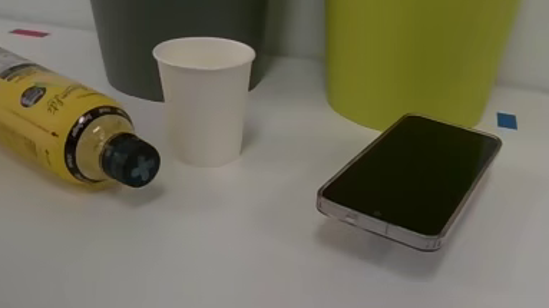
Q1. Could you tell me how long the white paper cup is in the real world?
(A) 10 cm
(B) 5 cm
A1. A

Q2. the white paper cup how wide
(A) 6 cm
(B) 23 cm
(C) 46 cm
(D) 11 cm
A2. A

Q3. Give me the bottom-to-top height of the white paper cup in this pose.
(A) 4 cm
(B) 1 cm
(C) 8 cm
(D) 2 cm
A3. C

